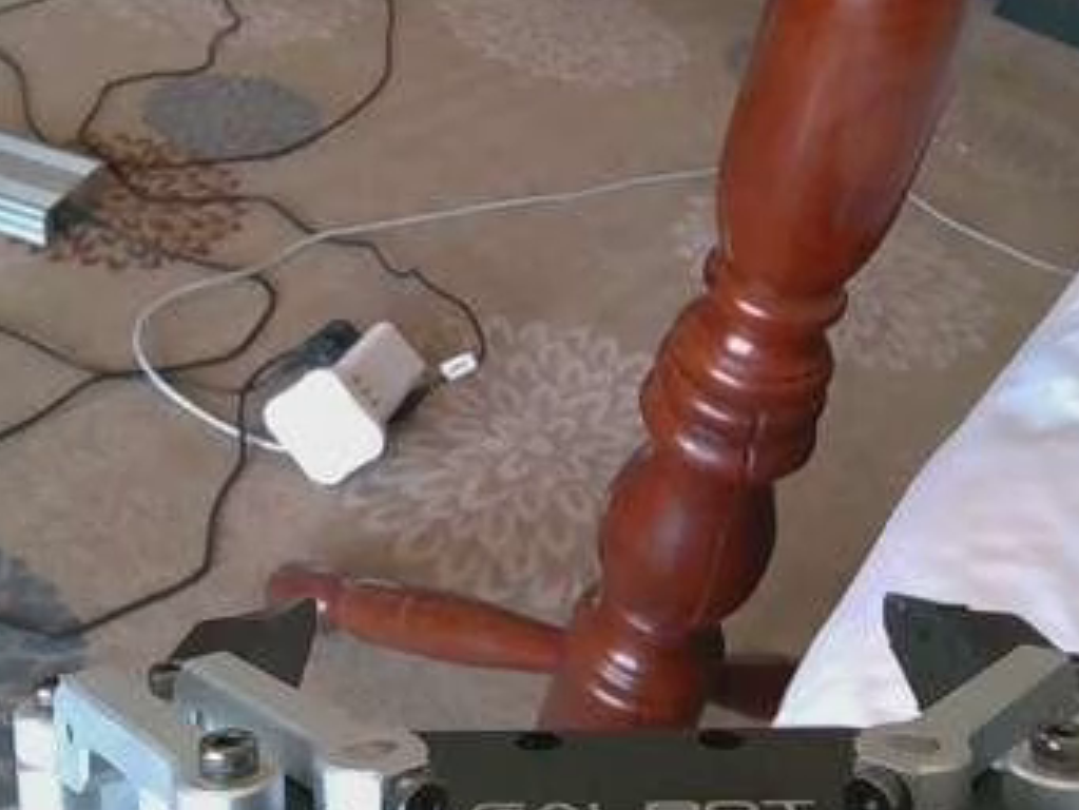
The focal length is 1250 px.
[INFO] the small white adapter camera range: 120 cm.
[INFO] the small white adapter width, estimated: 10 cm.
